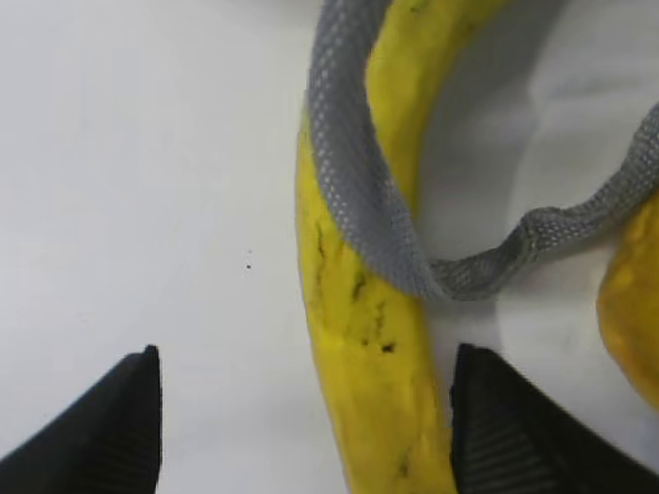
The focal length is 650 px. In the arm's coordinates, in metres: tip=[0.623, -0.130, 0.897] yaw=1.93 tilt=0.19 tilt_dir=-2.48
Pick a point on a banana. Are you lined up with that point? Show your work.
Banana: at (383, 395)
Going straight down, the gripper lands at: (309, 315)
Error right in the image ~ 0.018 m
Error up in the image ~ -0.020 m
Image right, in the arm's axes = (cos(yaw), sin(yaw)) = (cos(1.93), sin(1.93)) = (-0.352, 0.936)
Image up, in the arm's axes = (-sin(yaw), cos(yaw)) = (-0.936, -0.352)
Move = error right * image right + error up * image up = 0.018 * (-0.352, 0.936) + (-0.020) * (-0.936, -0.352) = (0.012, 0.024) m
Target = tip + move = (0.623, -0.130) + (0.012, 0.024) = (0.635, -0.106) m
Length of the move = sqrt(0.012**2 + 0.024**2) = 0.027 m
Lined up (within 0.02 m)? 0.027 >= 0.02, so no
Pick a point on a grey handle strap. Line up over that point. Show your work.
Grey handle strap: at (366, 204)
Going straight down, the gripper lands at: (309, 315)
Error right in the image ~ 0.012 m
Error up in the image ~ 0.032 m
Image right, in the arm's axes = (cos(yaw), sin(yaw)) = (cos(1.93), sin(1.93)) = (-0.352, 0.936)
Image up, in the arm's axes = (-sin(yaw), cos(yaw)) = (-0.936, -0.352)
Move = error right * image right + error up * image up = 0.012 * (-0.352, 0.936) + 0.032 * (-0.936, -0.352) = (-0.034, 0.000) m
Target = tip + move = (0.623, -0.130) + (-0.034, 0.000) = (0.589, -0.130) m
Length of the move = sqrt((-0.034)**2 + 0.000**2) = 0.034 m
Lined up already (within 0.02 m)? 0.034 >= 0.02, so no
